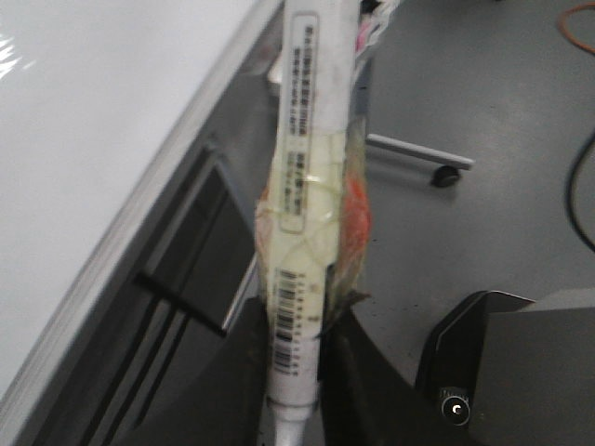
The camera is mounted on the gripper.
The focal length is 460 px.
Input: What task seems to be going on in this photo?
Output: A gripper seems to be holding a pale item with barcode-like labels in front of the camera.
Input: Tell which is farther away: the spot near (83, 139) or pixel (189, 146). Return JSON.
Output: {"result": "pixel (189, 146)"}
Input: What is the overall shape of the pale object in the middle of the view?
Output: Long and narrow
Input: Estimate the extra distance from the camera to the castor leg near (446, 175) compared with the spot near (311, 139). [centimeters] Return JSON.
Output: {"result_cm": 108.6}
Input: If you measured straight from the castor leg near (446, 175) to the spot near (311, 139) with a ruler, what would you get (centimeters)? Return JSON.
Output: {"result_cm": 115.1}
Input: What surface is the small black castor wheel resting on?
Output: The grey floor
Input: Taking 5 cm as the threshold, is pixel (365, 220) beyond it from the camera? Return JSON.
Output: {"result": true}
